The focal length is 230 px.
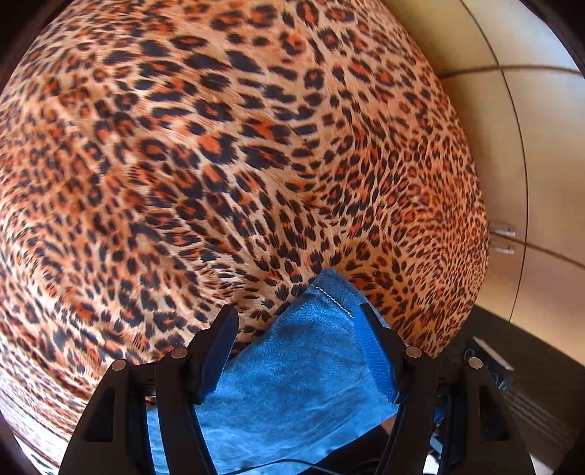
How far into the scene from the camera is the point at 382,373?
75 millimetres

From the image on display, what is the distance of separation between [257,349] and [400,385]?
8.2cm

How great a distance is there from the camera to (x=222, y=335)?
9.2 cm

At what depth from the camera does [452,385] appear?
5.8 centimetres

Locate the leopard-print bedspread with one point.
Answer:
(219, 164)

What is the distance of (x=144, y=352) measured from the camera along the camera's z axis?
0.10 meters

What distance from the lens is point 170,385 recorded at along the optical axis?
55 mm

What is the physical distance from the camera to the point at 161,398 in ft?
0.16

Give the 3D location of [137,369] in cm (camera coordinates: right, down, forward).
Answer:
(-6.3, 4.9, 6.4)

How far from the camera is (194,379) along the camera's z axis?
0.209 ft

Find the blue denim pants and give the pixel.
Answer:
[304,384]

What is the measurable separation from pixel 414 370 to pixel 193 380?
0.08 metres

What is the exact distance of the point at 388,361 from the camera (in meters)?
0.07

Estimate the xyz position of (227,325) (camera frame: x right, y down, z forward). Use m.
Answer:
(-0.031, 0.036, 0.098)
